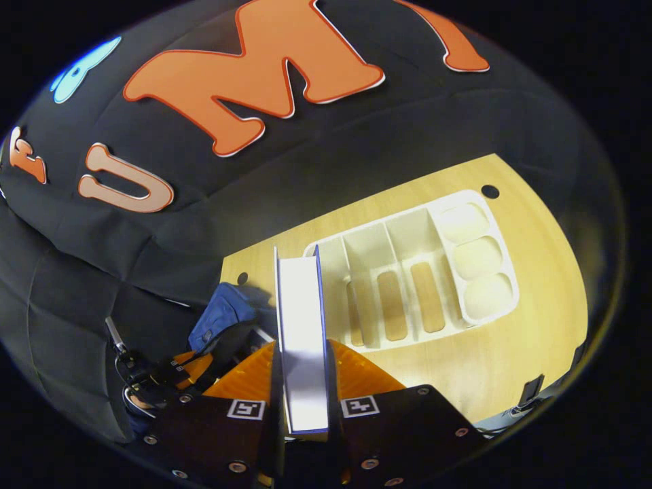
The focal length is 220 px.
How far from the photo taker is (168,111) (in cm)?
23.5

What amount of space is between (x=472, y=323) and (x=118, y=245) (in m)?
1.017

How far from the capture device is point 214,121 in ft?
0.965

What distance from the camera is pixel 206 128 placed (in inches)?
11.88

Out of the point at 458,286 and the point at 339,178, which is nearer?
the point at 458,286

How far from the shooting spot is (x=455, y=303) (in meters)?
0.397

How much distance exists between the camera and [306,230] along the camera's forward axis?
0.720 metres

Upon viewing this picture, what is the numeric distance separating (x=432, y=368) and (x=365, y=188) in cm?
54.9

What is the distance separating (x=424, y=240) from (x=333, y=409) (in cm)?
43.7

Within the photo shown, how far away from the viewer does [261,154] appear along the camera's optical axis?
16.11 inches

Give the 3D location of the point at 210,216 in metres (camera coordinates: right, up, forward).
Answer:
(-0.339, 0.098, 0.579)

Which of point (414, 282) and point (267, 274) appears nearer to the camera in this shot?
point (414, 282)

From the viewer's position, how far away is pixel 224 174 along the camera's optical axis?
440 millimetres

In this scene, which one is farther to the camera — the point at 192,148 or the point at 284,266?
the point at 192,148

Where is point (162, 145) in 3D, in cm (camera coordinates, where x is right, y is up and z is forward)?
(-31.4, 23.2, 30.3)

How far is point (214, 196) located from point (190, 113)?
11.04 inches

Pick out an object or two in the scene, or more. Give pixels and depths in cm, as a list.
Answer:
- white-edged paperback book [300,319]: 13.1 cm
- cream plastic bookshelf [423,272]: 47.3 cm

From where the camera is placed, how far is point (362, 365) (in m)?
0.104
